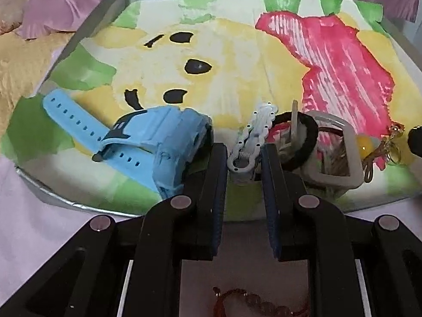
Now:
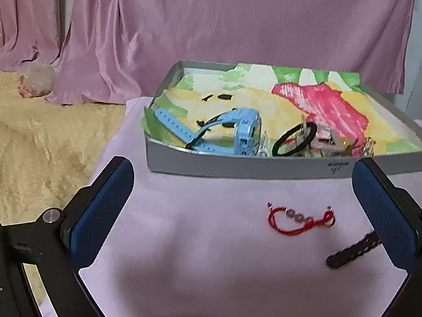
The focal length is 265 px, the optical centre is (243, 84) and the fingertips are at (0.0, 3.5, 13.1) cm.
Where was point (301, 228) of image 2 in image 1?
out of view
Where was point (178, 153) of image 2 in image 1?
[56, 198]
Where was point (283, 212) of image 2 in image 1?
[239, 298]
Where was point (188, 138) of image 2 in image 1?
[95, 144]
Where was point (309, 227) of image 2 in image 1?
out of view
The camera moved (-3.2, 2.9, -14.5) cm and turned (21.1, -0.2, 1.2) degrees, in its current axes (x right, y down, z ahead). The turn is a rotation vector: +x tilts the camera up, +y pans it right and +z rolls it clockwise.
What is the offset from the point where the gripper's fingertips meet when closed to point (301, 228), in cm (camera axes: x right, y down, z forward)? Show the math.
Same point in image 1: out of view, so can't triangulate
Depth by eye ≈ 18.8 cm
Right of the camera ≈ 4.6 cm
Down from the camera ≈ 11.6 cm
From the fingertips = (right, down, depth) − fingertips = (4.6, 11.6, 18.8) − (0.0, 3.5, 13.1) = (4.6, 8.1, 5.7) cm
Between the fingers? no
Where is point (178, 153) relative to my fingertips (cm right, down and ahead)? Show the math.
Same point in image 1: (56, 198)
Lens distortion: too large to triangulate
Depth by eye ≈ 21.6 cm
Right of the camera ≈ -5.6 cm
Down from the camera ≈ 5.8 cm
From the fingertips = (right, down, depth) − fingertips = (-5.6, 5.8, 21.6) − (0.0, 3.5, 13.1) = (-5.6, 2.3, 8.5) cm
Between the fingers? no
